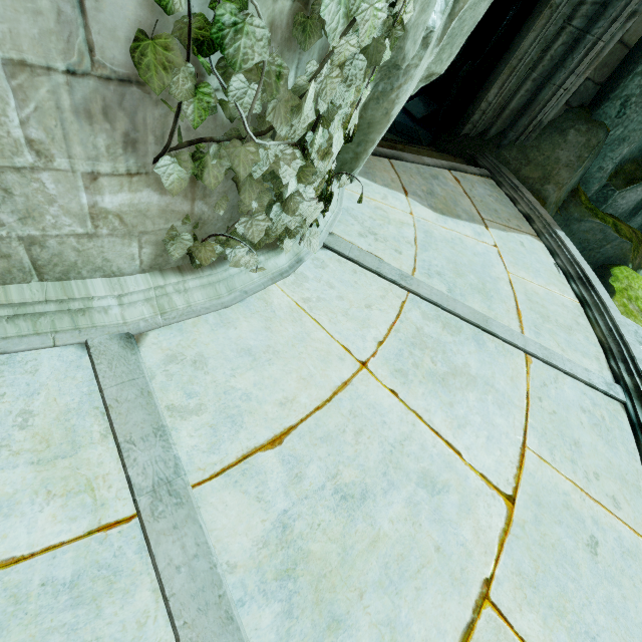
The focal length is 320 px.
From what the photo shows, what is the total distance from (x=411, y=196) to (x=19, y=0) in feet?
14.3

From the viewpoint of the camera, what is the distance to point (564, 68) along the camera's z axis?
547cm

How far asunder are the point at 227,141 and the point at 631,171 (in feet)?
29.0

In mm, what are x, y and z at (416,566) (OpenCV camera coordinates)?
(546, 1398, 1830)

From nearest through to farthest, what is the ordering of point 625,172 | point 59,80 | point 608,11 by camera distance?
point 59,80
point 608,11
point 625,172

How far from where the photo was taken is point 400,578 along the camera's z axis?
1766mm

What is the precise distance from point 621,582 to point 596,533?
0.95 feet

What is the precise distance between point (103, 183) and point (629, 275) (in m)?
8.94

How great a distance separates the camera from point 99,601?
1.32 m

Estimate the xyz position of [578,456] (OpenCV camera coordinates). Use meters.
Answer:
(2.25, 1.19, 2.80)

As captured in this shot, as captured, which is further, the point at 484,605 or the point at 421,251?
the point at 421,251

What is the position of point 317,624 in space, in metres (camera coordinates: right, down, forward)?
(-0.02, 1.44, 1.53)

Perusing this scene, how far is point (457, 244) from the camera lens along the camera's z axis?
14.0ft

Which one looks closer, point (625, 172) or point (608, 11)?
point (608, 11)

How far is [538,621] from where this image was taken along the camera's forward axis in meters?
1.90

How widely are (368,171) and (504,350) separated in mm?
3008

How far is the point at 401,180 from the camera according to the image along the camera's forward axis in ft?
15.8

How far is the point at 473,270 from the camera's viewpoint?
4027 mm

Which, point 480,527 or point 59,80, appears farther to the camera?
point 480,527

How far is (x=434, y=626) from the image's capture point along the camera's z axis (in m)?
1.69

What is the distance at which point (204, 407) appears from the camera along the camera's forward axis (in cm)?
191

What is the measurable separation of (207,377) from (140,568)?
0.95 m

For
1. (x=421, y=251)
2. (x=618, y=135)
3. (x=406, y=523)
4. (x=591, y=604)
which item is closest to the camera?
(x=406, y=523)
